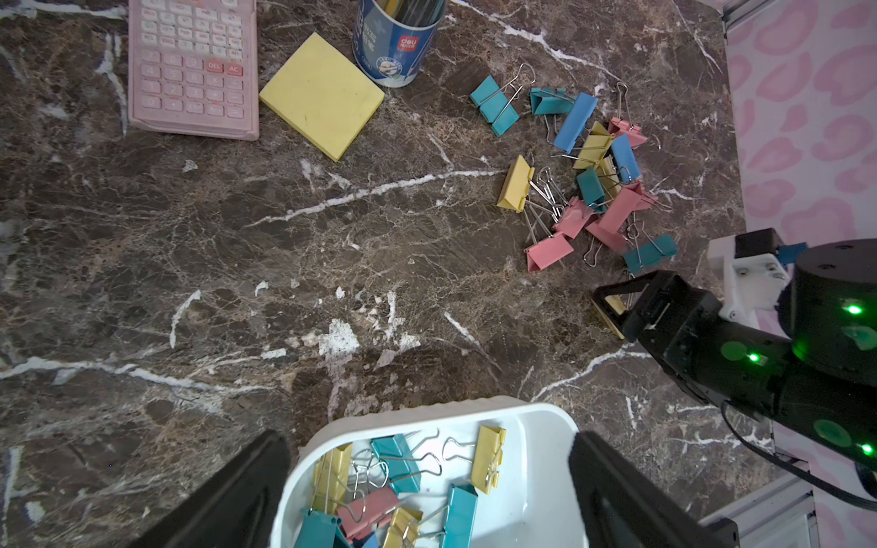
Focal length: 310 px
| the pink calculator located at (194, 67) axial distance ahead of gripper | 20.7 centimeters |
| the pink calculator located at (194, 67) L-R distance from jaws | Left 17.4 centimeters |
| the pencil tube located at (398, 43) depth from viewpoint | 24.6 centimeters |
| side shift to align with the pencil tube located at (398, 43) | Left 2.3 centimeters |
